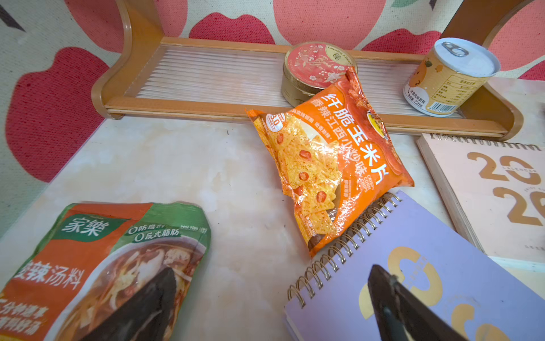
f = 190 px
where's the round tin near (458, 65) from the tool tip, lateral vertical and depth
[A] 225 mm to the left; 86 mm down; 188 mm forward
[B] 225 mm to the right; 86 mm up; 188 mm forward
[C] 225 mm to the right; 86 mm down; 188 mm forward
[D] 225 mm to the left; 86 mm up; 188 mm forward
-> [B]
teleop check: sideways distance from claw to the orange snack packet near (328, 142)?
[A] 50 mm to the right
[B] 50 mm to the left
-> [A]
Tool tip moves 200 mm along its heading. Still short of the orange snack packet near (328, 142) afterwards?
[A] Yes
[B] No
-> [B]
